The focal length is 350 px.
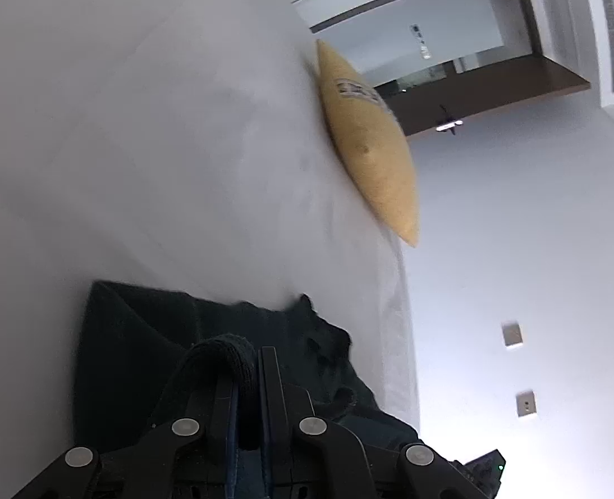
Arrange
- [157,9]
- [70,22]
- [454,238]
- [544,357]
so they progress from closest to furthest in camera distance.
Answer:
[70,22], [157,9], [544,357], [454,238]

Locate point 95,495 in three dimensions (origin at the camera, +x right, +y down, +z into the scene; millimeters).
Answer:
(-43, 53, 50)

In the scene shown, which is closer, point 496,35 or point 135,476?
point 135,476

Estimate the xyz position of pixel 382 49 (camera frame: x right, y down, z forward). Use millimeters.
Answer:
(868, -2093, 3203)

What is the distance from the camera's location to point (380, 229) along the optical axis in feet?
2.913

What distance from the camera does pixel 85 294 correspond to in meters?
0.158

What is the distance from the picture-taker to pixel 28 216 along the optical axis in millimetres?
135

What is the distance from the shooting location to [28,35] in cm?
14.3

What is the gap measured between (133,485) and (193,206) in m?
0.236

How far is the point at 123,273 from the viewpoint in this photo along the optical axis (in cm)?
18.6

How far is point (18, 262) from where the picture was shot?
0.125 m

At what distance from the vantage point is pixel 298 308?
36.5 centimetres

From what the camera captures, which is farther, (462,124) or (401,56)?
(401,56)

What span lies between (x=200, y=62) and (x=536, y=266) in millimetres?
1886

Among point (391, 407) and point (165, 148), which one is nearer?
point (165, 148)

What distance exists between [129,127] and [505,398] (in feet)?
5.909

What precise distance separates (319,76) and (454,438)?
1.634 metres

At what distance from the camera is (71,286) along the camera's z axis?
0.494ft

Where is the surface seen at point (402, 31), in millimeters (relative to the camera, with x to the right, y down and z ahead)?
(1065, -2215, 2989)

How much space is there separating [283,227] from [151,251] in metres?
0.206

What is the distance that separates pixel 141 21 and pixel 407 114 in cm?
241.0

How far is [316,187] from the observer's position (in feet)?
1.791

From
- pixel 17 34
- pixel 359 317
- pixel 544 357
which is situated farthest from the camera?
pixel 544 357
